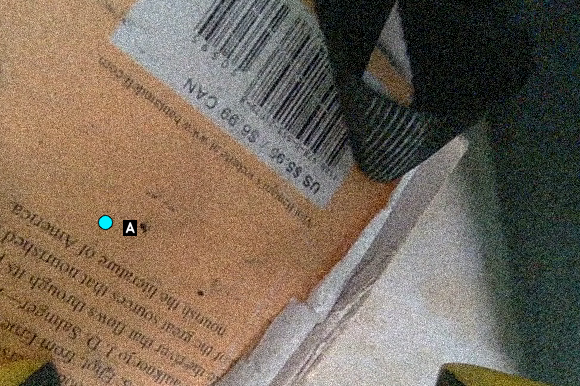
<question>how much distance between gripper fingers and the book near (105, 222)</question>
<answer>43mm.</answer>
